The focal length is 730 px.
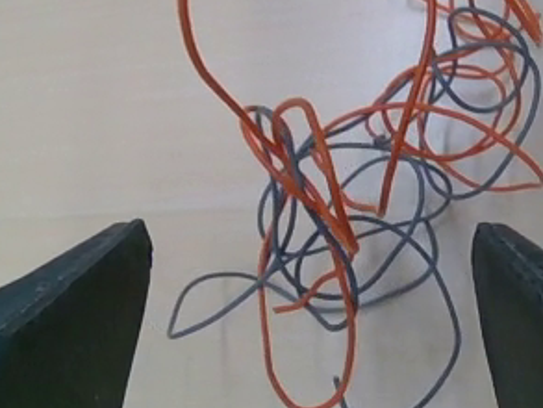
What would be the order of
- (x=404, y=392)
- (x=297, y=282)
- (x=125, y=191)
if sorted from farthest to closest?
(x=125, y=191)
(x=297, y=282)
(x=404, y=392)

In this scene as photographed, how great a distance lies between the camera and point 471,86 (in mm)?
294

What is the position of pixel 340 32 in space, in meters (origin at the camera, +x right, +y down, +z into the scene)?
(0.031, -0.077, 0.321)

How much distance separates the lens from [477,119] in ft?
0.951

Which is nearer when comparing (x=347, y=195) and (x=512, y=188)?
(x=512, y=188)

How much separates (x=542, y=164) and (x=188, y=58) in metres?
0.169

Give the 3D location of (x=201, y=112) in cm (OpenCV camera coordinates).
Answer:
(-3.2, -4.3, 33.7)

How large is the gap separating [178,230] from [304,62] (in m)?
0.094

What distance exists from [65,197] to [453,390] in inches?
7.78

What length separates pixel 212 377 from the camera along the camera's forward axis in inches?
12.05

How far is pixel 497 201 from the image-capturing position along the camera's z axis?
0.280 meters

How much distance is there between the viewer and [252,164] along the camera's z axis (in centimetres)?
32.1

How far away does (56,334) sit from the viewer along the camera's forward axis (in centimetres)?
10.7

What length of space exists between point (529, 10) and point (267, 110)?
4.70 inches

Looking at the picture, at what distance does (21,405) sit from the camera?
97 millimetres

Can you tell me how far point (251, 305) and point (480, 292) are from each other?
0.171 metres

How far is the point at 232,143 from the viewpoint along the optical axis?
1.076 ft

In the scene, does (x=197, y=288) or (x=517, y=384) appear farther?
(x=197, y=288)

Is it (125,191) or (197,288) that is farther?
(125,191)

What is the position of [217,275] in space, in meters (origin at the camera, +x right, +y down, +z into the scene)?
(-0.022, 0.030, 0.316)

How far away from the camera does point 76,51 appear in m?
0.371

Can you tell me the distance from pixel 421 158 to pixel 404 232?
31 millimetres

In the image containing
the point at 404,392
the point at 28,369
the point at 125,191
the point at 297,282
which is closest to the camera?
the point at 28,369
